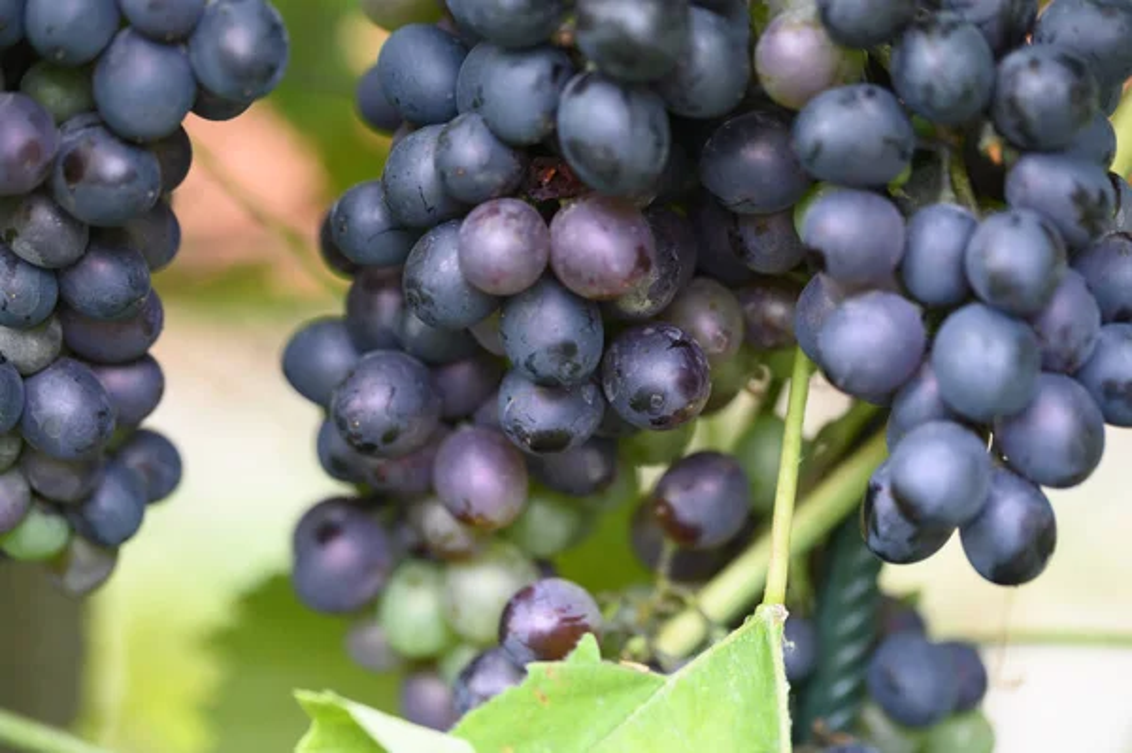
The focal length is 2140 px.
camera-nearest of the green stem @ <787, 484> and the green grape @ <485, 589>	The green stem.
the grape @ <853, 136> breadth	1.7 cm.
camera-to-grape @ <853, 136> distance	29.7 cm.
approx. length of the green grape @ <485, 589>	1.9 cm.
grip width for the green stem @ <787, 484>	0.3 cm.
